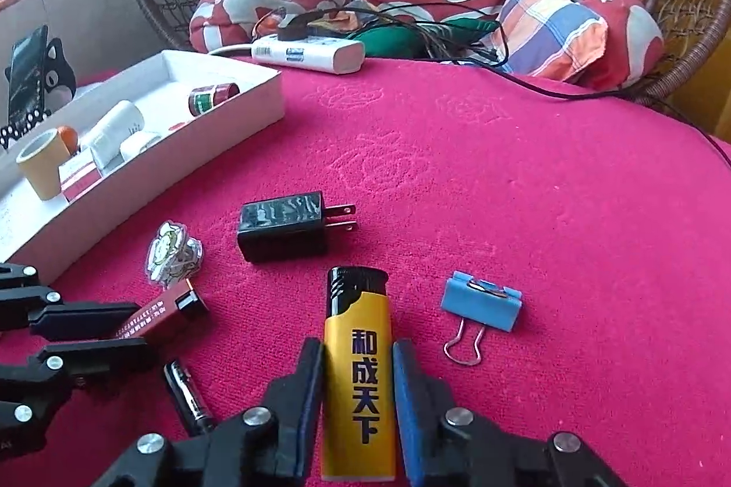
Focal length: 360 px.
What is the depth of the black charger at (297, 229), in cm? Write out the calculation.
Physical size ~ 3.1 cm
Endpoints: (292, 195), (301, 256)
Size in the image = sqrt((301 - 292)**2 + (256 - 195)**2) = 62 px
Distance = focal length * physical size / size in the image = 360 * 3.1 / 62 = 18.0 cm
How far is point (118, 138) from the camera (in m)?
0.25
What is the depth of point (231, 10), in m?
0.41
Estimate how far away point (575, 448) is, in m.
0.06
